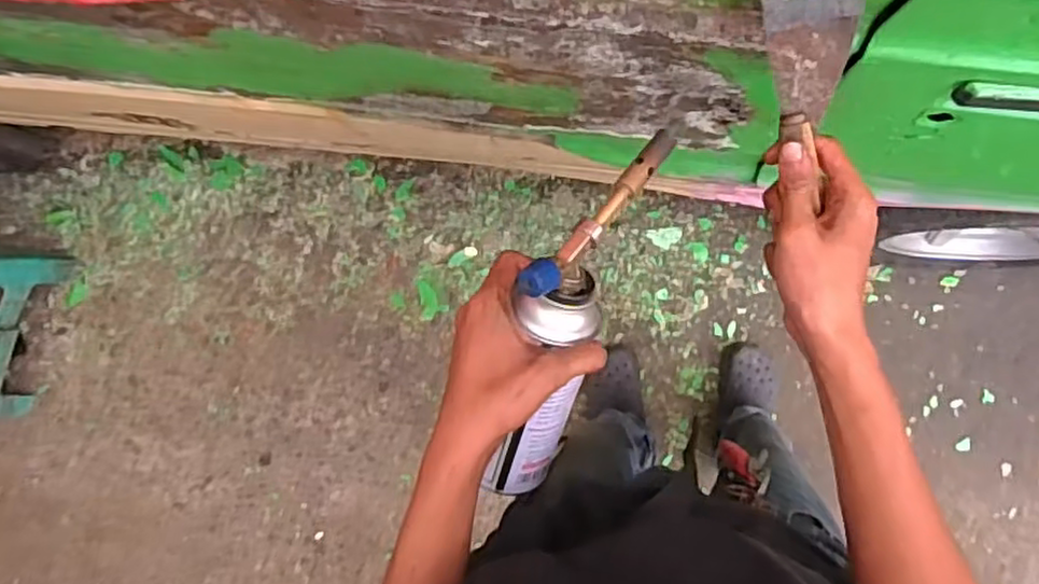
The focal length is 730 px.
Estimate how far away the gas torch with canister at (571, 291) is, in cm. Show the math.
Endpoints: (658, 132), (517, 496)
Real size ~ 25.7 cm
Apparent size = sqrt((658 - 517)**2 + (496 - 132)**2) = 390 px
Distance = focal length * real size / apparent size = 730 * 25.7 / 390 = 48.1 cm
